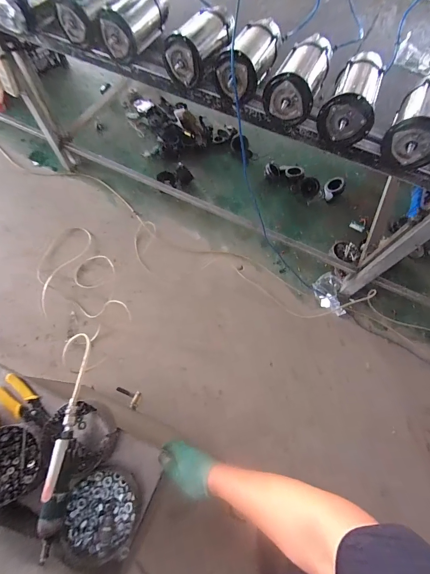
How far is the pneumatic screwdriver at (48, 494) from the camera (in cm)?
50.7
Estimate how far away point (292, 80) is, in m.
0.769
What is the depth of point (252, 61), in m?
0.806
